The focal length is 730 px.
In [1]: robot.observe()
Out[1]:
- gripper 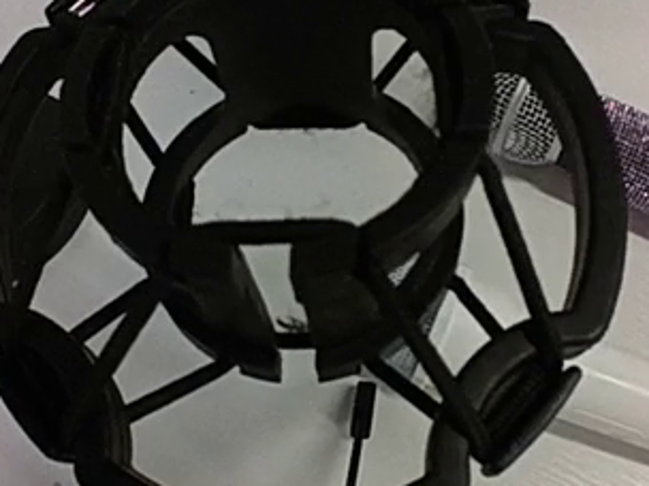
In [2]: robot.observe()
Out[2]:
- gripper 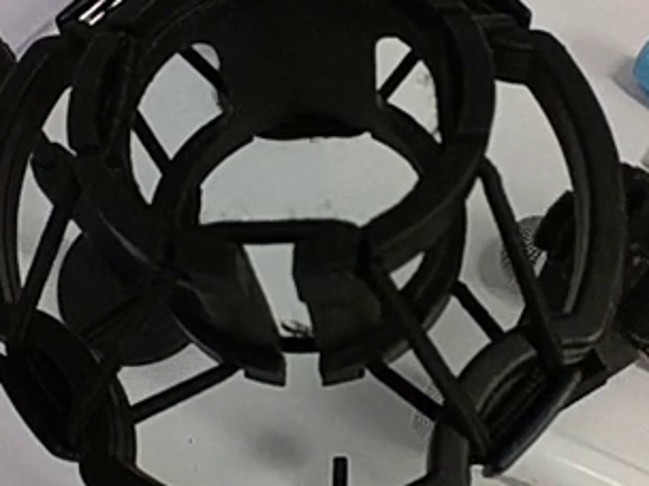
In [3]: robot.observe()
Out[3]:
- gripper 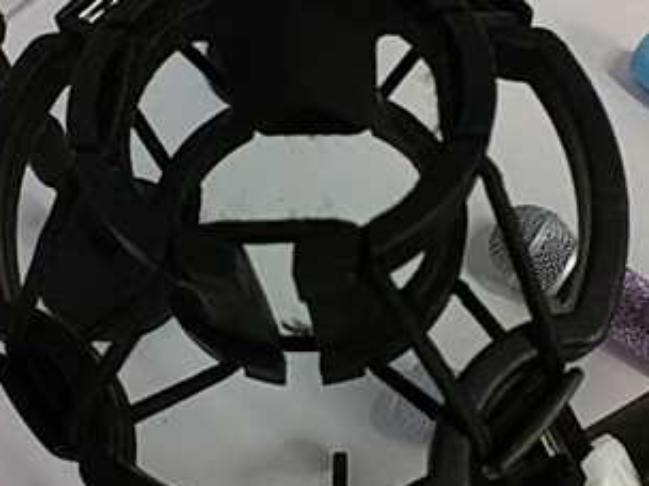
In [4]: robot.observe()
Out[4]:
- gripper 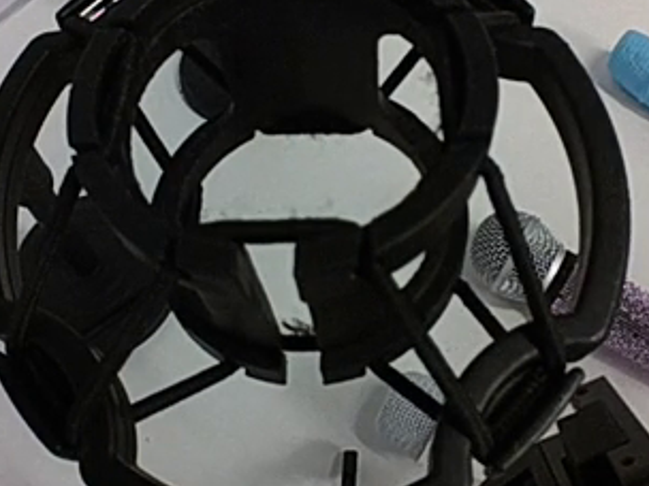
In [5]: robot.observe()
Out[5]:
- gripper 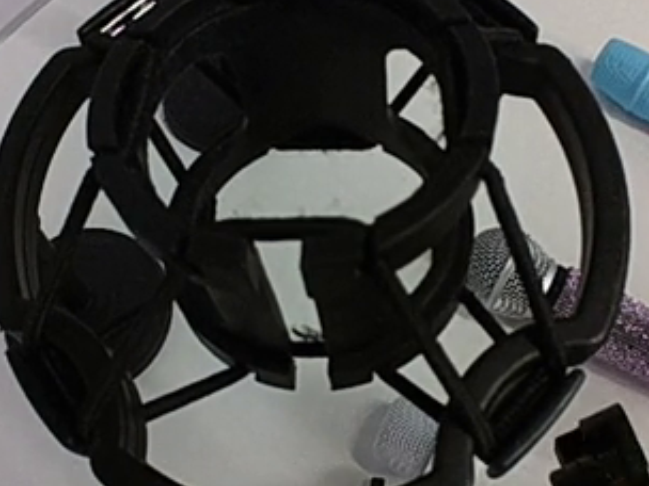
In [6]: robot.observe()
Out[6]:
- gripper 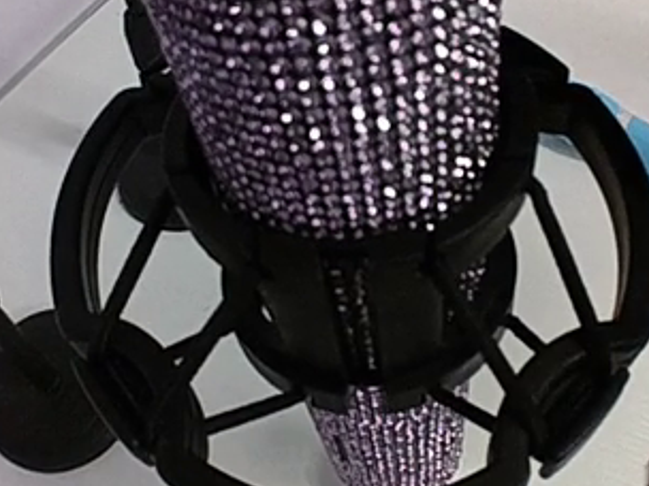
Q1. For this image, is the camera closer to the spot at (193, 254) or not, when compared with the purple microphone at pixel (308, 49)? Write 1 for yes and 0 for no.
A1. 0

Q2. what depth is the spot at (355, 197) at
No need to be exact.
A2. 8 cm

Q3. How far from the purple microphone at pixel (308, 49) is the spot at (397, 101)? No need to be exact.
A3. 1 cm

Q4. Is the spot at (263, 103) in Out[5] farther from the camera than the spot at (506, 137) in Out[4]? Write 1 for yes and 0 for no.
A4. 0

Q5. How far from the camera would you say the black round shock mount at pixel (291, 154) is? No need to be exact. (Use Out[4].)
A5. 48 cm

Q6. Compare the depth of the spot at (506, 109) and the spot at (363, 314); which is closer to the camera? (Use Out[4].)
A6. the spot at (363, 314)

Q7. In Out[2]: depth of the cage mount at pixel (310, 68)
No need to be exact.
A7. 11 cm

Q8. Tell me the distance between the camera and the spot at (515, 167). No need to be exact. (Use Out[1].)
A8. 33 cm

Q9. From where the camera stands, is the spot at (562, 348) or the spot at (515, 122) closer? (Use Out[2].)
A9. the spot at (562, 348)

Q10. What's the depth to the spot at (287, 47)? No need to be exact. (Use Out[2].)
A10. 11 cm

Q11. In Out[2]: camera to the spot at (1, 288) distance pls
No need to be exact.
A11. 9 cm

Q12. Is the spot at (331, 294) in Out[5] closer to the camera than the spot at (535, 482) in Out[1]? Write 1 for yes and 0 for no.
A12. 1

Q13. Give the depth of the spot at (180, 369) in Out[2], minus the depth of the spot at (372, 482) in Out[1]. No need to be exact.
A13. 17 cm

